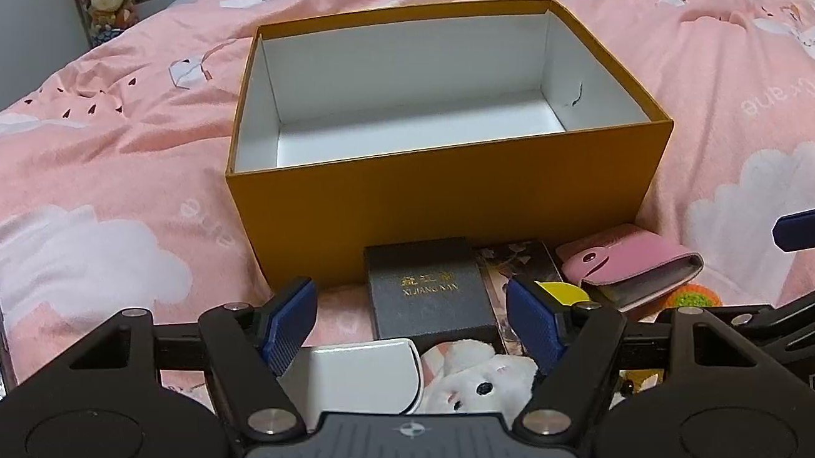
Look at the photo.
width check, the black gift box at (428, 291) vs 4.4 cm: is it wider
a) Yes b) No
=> a) Yes
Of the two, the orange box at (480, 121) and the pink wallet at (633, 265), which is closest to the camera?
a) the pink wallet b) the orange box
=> a) the pink wallet
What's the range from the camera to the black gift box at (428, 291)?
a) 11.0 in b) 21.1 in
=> a) 11.0 in
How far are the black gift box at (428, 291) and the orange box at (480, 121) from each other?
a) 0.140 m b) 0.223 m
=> b) 0.223 m
